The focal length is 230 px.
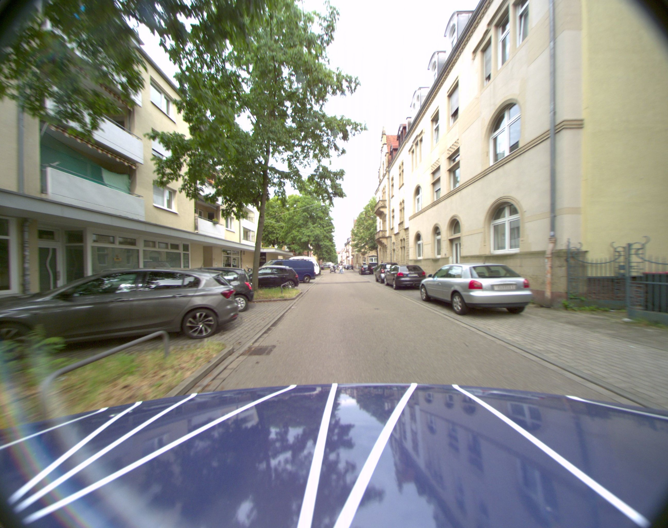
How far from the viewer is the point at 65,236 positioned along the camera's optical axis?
364 inches

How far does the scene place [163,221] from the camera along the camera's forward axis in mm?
13226

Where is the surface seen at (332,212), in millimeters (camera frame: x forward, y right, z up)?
(33461, -378, 7672)

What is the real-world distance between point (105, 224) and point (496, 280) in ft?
41.6

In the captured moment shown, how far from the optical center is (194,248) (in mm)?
16171

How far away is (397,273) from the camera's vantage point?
42.8 ft

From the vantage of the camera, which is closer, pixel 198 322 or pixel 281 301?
pixel 198 322

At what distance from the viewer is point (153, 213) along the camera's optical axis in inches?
492

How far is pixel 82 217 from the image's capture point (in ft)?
25.2

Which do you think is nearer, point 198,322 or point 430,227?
point 198,322

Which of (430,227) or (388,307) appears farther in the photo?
(430,227)

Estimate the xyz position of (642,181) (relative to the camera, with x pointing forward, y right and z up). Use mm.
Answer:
(6483, 8485, 2360)

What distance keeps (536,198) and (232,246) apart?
1862 cm

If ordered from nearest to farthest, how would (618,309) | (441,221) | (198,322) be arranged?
(198,322), (618,309), (441,221)

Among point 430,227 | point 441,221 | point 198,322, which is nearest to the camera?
point 198,322

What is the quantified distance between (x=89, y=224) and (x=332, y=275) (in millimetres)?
26328

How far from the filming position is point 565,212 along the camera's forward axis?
21.9ft

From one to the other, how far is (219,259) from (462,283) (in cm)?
1869

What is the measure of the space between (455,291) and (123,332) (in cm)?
754

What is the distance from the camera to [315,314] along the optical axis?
26.0 feet

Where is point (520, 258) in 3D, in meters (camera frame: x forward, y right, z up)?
(8.22, 6.51, 0.28)

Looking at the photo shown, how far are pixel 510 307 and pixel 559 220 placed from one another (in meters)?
3.40

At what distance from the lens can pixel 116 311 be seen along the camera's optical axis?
416 cm
